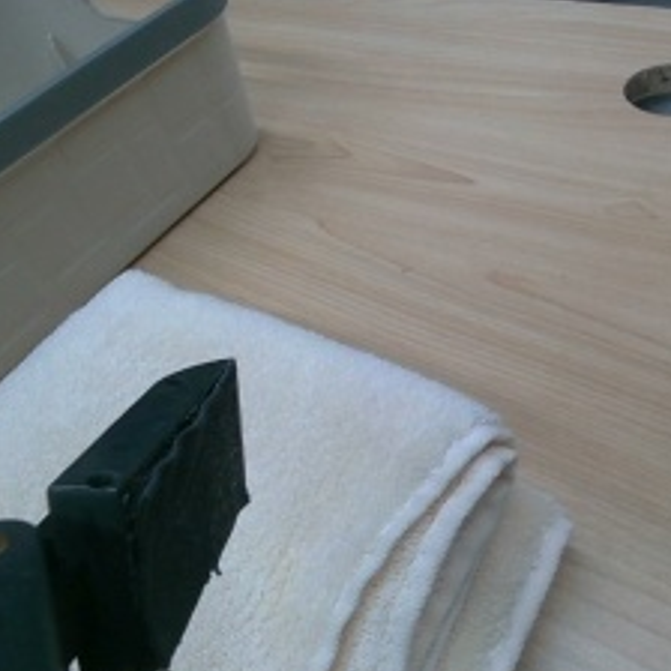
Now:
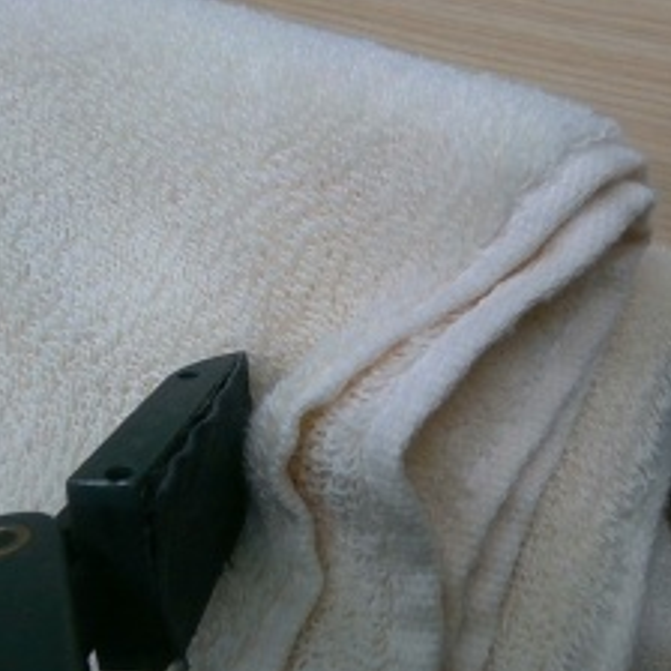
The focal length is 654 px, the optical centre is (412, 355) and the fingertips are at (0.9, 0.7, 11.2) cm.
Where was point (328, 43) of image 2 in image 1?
[349, 354]
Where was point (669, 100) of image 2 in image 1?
[545, 375]
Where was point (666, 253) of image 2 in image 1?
[524, 488]
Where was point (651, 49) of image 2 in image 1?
[537, 338]
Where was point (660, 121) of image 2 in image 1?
[538, 389]
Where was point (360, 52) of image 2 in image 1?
[367, 360]
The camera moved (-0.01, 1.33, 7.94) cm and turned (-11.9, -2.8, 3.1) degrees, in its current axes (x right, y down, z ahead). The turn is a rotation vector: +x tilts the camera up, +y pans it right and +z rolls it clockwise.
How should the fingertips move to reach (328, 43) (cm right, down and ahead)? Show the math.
Match in image 1: (349, 354)
Lens distortion: small
Corrected for the turn = (349, 354) rotated by (11.9, 2.8, -3.1) degrees = (377, 219)
Shift in y = 219 − 43 = 176 px
Pixels from centre = 219 − 355 = -136 px
Depth = (focal length × move down − pixels from centre × move ahead) / shift = (654 × 1.33 − (-136) × 7.94) / 176 = (869.82 − (-1079.84)) / 176 = 1949.66 / 176 = 11.1 cm
Right of the camera = (x − centre x) × depth / focal length = (328 − 412) × 11.1 / 654 = -1.4 cm
Down from the camera = (y − centre y) × depth / focal length = (43 − 355) × 11.1 / 654 = -5.3 cm
From the fingertips = (right, down, depth) − fingertips = (-1.4, -5.3, 11.1) − (0.9, 0.7, 11.2) = (-2.3, -6.0, -0.1) cm
Would the fingertips close on that exact spot? no
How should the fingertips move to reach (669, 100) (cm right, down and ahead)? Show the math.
Match in image 1: (545, 375)
Lens distortion: small
Corrected for the turn = (545, 375) rotated by (11.9, 2.8, -3.1) degrees = (578, 229)
Shift in y = 229 − 100 = 129 px
Pixels from centre = 229 − 355 = -126 px
Depth = (focal length × move down − pixels from centre × move ahead) / shift = (654 × 1.33 − (-126) × 7.94) / 129 = (869.82 − (-1000.44)) / 129 = 1870.26 / 129 = 14.5 cm
Right of the camera = (x − centre x) × depth / focal length = (669 − 412) × 14.5 / 654 = 5.7 cm
Down from the camera = (y − centre y) × depth / focal length = (100 − 355) × 14.5 / 654 = -5.7 cm
From the fingertips = (right, down, depth) − fingertips = (5.7, -5.7, 14.5) − (0.9, 0.7, 11.2) = (4.8, -6.4, 3.3) cm
Would the fingertips close on that exact spot? no
